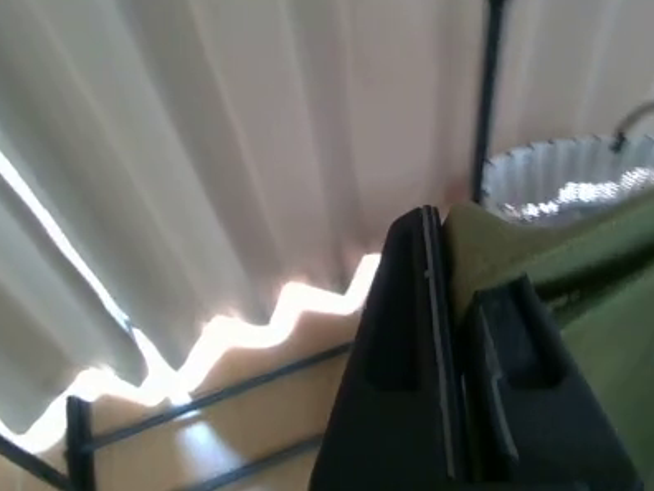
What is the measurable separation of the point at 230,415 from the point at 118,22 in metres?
0.727

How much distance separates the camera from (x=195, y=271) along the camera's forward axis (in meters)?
1.005

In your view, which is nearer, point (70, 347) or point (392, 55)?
point (392, 55)

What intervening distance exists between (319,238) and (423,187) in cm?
22.1

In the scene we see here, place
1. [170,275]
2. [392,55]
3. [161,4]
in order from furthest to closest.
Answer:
[170,275], [392,55], [161,4]

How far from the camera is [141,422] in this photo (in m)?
1.085

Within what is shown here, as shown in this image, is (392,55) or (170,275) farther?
(170,275)

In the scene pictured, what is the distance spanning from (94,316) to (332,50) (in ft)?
1.941

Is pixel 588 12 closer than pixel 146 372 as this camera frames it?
Yes

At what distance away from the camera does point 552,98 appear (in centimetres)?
97.5

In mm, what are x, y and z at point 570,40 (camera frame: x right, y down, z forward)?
(422, -358, 894)

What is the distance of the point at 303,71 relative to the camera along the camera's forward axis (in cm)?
76.0

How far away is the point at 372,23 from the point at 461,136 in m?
0.293

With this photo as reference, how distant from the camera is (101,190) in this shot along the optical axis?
81.2 cm

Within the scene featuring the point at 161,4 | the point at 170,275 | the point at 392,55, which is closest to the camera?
the point at 161,4

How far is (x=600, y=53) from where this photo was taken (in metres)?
0.939

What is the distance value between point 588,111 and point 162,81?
2.635ft

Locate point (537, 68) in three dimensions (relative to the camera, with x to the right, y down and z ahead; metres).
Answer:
(0.367, -0.312, 0.910)

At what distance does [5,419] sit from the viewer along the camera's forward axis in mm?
1060

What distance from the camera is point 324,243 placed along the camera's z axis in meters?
1.044

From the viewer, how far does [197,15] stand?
2.251 feet

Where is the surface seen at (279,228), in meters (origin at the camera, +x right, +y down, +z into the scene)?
(-0.084, -0.031, 0.998)

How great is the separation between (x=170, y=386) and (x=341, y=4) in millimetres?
793
